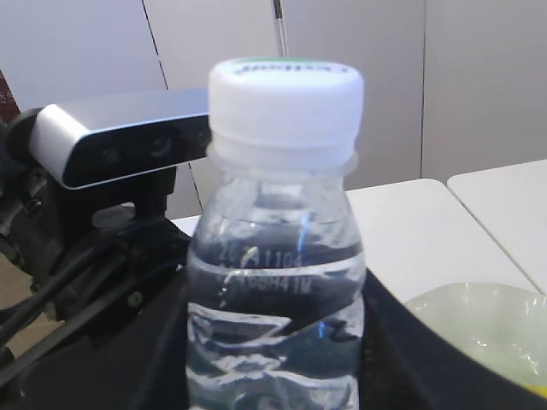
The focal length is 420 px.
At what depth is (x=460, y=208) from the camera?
69.8 centimetres

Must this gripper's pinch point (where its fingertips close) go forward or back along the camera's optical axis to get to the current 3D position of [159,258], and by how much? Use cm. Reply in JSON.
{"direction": "forward", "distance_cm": 8.9}

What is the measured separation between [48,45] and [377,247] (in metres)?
1.09

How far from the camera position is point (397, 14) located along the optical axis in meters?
1.23

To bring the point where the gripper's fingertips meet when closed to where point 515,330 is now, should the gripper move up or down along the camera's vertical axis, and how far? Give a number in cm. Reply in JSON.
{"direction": "down", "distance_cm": 12.6}

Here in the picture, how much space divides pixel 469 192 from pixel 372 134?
2.225 ft

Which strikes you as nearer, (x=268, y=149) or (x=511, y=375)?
(x=268, y=149)

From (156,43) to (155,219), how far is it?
1.13 metres

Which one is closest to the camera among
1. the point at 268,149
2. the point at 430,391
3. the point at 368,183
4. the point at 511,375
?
the point at 430,391

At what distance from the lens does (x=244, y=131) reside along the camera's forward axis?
3.37 inches

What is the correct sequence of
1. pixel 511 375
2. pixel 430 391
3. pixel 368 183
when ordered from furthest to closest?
1. pixel 368 183
2. pixel 511 375
3. pixel 430 391

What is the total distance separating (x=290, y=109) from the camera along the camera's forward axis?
3.24 inches

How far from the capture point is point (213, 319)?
86 millimetres

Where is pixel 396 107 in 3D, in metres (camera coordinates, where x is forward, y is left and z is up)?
(1.349, -0.388, 0.261)

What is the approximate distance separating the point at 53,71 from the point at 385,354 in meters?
1.38

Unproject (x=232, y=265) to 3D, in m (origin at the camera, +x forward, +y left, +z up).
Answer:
(0.085, 0.009, -0.016)

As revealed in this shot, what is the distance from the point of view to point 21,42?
1.18 meters

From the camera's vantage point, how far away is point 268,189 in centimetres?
8.7

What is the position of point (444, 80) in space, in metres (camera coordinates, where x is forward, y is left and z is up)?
(1.308, -0.523, 0.334)

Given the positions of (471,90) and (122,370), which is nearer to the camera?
(122,370)

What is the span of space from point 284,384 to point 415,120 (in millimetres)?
1391

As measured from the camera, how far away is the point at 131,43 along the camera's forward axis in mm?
1215

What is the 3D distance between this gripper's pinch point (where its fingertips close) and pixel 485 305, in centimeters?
42.7

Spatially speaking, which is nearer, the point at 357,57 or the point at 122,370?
the point at 122,370

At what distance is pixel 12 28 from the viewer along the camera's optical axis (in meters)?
1.17

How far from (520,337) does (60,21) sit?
4.202 ft

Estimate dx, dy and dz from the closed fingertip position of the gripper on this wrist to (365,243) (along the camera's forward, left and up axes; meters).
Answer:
(0.535, -0.142, -0.060)
